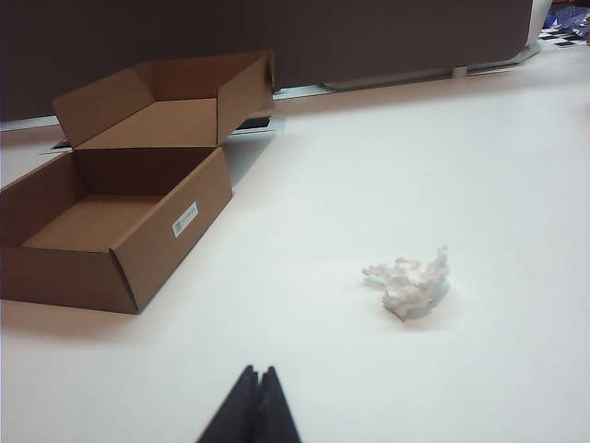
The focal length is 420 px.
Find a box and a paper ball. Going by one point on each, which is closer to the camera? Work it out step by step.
Box: at (121, 212), depth ≈ 46.9 cm
Paper ball: at (412, 285), depth ≈ 30.0 cm
Depths: 30.0 < 46.9
Closer to the camera: paper ball
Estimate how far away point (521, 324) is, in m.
0.27
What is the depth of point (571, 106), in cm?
55.0
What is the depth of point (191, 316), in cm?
31.7
